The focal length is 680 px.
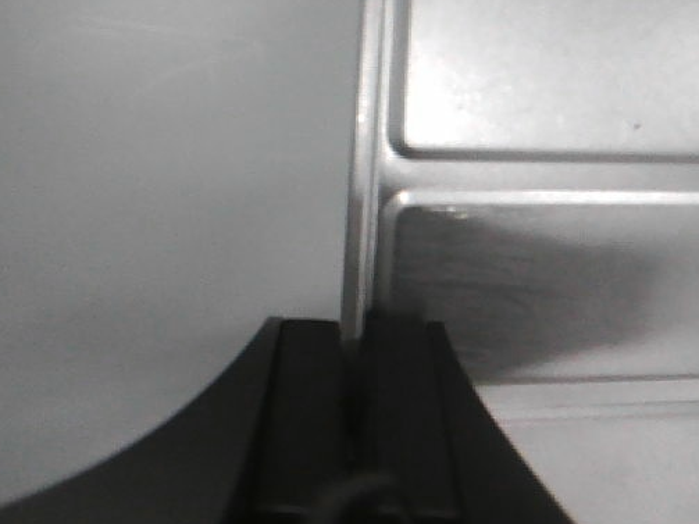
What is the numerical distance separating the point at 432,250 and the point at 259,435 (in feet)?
0.168

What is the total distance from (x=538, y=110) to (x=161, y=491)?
83 millimetres

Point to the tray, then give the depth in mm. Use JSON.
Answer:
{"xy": [577, 100], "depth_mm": 113}

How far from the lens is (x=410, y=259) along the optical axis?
0.122 m

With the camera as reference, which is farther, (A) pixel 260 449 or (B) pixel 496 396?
(B) pixel 496 396

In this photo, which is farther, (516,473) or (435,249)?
(435,249)

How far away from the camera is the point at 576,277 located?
123 mm

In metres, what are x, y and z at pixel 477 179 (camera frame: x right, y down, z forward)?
(0.022, -0.014, 0.117)

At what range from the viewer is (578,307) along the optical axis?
0.413 feet

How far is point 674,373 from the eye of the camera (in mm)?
133

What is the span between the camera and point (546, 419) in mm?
137

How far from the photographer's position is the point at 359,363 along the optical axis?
10.9 centimetres

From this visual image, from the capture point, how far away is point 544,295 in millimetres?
124

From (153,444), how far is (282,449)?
16mm

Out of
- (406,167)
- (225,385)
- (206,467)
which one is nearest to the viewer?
(206,467)

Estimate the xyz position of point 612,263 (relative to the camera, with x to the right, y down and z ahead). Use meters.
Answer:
(0.046, 0.000, 0.123)

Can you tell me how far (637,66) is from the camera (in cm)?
11.3
